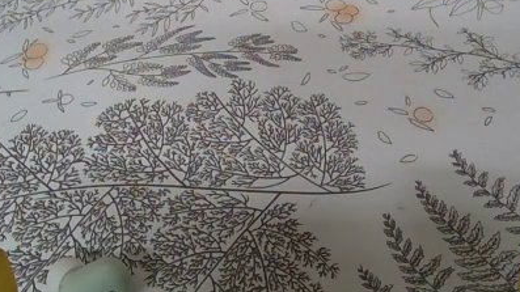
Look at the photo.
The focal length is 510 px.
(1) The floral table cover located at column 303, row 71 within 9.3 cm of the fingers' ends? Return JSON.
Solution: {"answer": false}
